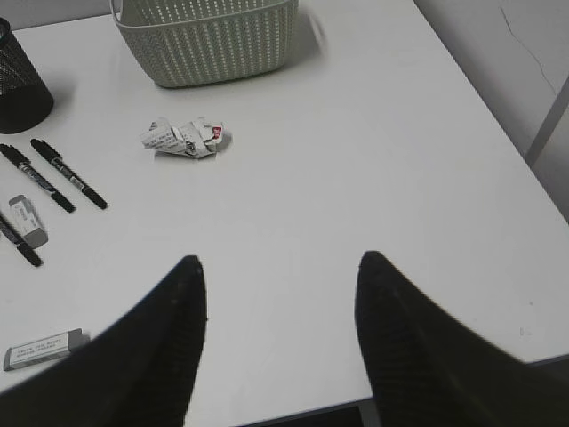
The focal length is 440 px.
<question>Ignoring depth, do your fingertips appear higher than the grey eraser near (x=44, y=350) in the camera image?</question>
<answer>Yep.</answer>
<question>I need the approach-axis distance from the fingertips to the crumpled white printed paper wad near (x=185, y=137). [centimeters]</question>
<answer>About 32.1 cm along the axis.</answer>
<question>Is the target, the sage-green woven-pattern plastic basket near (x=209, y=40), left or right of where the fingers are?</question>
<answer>For the sage-green woven-pattern plastic basket near (x=209, y=40), it's left.</answer>
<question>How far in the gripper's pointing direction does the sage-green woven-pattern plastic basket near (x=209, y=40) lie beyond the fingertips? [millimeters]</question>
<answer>384 mm in the pointing direction.</answer>
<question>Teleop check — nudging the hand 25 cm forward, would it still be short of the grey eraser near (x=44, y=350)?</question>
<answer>Nope.</answer>
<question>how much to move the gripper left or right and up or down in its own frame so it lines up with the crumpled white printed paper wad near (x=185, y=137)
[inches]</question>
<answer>To center the crumpled white printed paper wad near (x=185, y=137) on the tool axis, the gripper moves 3.5 in to the left and 2.0 in down.</answer>
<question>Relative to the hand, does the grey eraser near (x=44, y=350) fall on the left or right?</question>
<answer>My answer: left.</answer>
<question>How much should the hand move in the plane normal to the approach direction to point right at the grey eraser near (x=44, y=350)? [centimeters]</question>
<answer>To line the gripper up with the grey eraser near (x=44, y=350) in its own frame, it should move 17.3 cm to the left and 16.4 cm down.</answer>
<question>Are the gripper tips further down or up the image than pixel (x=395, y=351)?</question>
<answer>The gripper tips are further up in the image.</answer>
